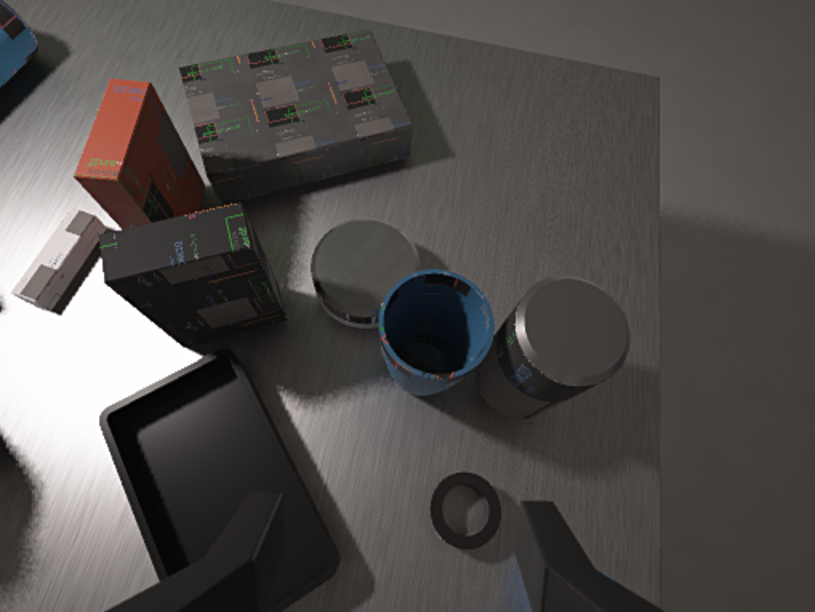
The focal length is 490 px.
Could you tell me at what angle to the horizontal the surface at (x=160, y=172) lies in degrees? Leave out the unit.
90

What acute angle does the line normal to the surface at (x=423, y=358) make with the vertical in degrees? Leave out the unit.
0

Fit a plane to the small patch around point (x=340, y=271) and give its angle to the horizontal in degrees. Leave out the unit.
0

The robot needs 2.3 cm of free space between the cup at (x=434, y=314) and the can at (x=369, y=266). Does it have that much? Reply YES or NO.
NO

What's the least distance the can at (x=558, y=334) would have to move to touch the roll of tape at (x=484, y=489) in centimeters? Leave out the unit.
5.0

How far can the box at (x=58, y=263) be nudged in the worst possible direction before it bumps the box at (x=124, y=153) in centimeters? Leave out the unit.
4.5

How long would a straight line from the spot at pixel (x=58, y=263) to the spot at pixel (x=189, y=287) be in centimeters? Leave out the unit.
15.9

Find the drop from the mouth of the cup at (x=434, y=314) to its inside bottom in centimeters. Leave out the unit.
10.3

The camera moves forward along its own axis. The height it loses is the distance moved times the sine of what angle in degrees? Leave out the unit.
68

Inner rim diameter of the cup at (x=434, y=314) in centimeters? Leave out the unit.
6.2

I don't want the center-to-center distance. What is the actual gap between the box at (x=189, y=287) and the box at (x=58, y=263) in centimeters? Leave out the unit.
9.0

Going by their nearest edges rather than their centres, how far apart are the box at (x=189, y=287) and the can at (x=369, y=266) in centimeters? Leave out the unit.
2.7

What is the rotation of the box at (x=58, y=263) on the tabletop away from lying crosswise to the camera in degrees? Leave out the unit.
71

